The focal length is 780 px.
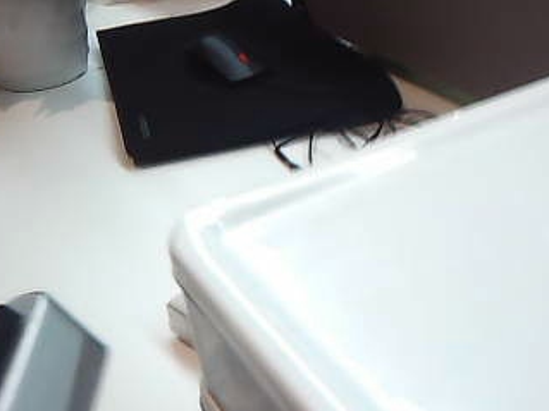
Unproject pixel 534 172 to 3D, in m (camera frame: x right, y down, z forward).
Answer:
(0.072, -0.009, 0.214)

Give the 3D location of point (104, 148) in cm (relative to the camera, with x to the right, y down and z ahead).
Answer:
(-17.3, -5.7, 81.2)

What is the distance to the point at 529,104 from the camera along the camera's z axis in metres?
0.25

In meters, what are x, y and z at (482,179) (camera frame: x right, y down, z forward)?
(0.057, -0.007, 0.214)

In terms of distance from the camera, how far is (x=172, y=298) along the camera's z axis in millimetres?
542

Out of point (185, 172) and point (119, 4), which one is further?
point (119, 4)

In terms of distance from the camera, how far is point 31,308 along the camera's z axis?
173mm

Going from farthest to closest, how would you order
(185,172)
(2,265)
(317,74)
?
(317,74)
(185,172)
(2,265)

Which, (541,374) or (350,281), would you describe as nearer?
(541,374)

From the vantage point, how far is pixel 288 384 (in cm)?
15.6

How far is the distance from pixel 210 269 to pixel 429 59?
68.1 centimetres

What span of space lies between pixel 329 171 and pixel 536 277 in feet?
0.23

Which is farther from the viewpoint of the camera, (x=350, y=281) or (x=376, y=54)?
(x=376, y=54)

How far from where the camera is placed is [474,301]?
172 millimetres

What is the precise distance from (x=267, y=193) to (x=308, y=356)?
6.5 cm

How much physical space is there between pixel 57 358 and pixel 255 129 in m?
0.63

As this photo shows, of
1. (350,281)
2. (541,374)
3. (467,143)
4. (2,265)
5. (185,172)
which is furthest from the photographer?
(185,172)

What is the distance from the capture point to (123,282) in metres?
0.61

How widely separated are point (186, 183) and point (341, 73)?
248 millimetres

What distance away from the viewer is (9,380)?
0.519 ft

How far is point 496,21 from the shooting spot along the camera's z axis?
714 millimetres

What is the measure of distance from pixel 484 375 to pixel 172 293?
1.507 ft

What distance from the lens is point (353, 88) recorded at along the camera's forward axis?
0.84 metres
